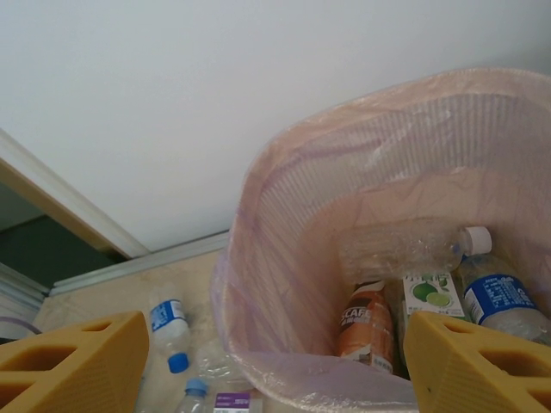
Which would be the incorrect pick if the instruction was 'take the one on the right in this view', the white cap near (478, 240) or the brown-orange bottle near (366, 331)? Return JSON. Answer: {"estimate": "the brown-orange bottle"}
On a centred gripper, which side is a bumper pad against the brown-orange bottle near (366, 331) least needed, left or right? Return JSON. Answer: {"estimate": "left"}
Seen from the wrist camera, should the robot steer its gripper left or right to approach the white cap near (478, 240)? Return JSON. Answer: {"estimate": "right"}
